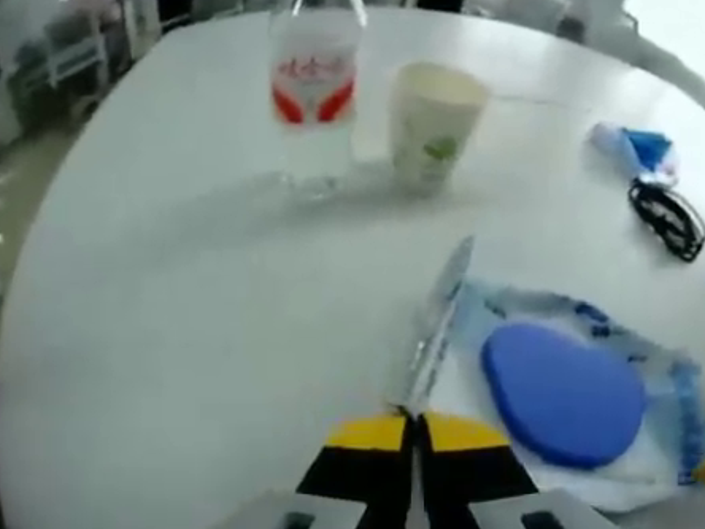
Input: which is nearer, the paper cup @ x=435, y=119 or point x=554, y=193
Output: the paper cup @ x=435, y=119
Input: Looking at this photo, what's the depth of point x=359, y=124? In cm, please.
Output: around 29.3 cm
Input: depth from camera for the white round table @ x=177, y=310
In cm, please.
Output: around 17.5 cm
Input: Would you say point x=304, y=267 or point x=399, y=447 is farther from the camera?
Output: point x=304, y=267
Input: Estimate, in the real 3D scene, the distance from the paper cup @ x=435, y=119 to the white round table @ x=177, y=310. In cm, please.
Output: around 18.7 cm
